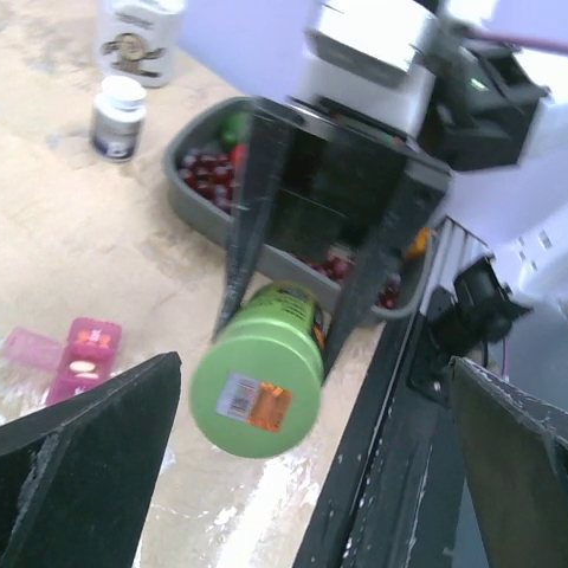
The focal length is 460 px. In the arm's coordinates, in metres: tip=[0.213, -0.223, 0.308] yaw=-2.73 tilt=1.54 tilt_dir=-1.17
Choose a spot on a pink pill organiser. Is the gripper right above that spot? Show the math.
Pink pill organiser: at (89, 352)
Going straight down, the gripper lands at: (275, 403)
Error right in the picture ≈ -0.086 m
Error up in the picture ≈ 0.136 m
Picture right, in the arm's axes = (cos(yaw), sin(yaw)) = (cos(-2.73), sin(-2.73)) = (-0.916, -0.400)
Picture up, in the arm's axes = (-sin(yaw), cos(yaw)) = (0.400, -0.916)
Move = error right * picture right + error up * picture up = -0.086 * (-0.916, -0.400) + 0.136 * (0.400, -0.916) = (0.133, -0.090) m
New position = tip + move = (0.213, -0.223) + (0.133, -0.090) = (0.346, -0.313) m
Distance to move = sqrt(0.133^2 + (-0.090)^2) = 0.161 m
Lined up (within 0.02 m)? 0.161 >= 0.02, so no
